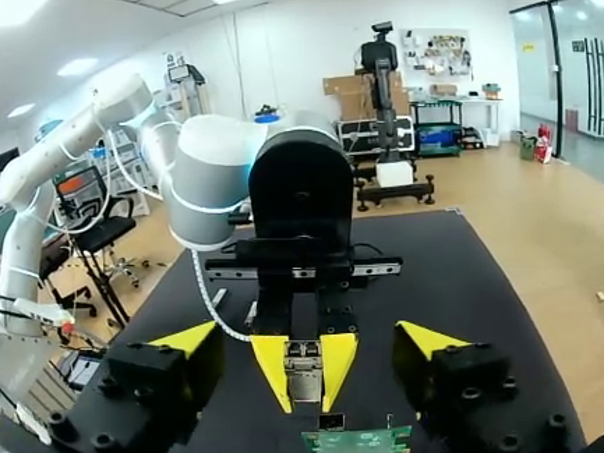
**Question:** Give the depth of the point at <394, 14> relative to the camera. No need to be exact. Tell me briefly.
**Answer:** It's roughly 3.0 m from the lens.

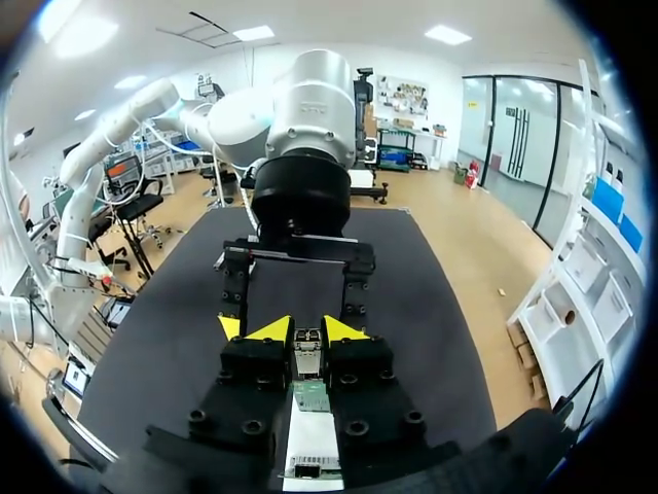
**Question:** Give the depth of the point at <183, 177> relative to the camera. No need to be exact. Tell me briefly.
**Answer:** It's roughly 3.7 m from the lens.

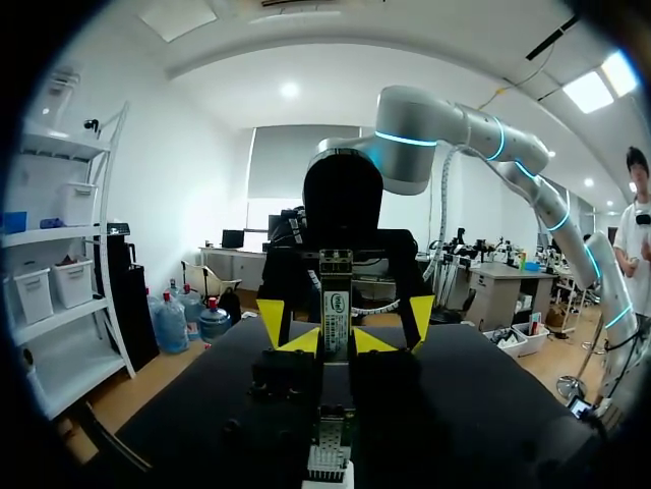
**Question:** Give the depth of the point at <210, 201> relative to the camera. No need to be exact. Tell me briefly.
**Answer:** It's roughly 2.4 m from the lens.

